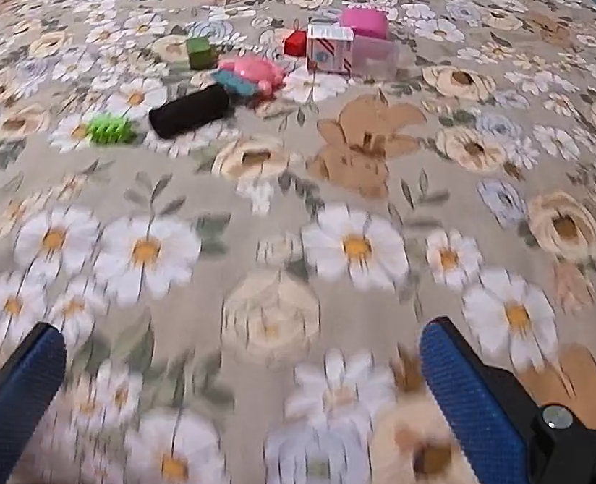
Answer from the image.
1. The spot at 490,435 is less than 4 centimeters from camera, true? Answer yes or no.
no
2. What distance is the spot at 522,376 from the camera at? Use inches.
about 10.3 inches
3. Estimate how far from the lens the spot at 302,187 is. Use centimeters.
about 36.7 centimeters
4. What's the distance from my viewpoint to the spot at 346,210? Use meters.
about 0.350 meters
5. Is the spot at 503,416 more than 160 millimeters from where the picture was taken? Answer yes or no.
no
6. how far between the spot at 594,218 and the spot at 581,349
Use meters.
about 0.156 meters
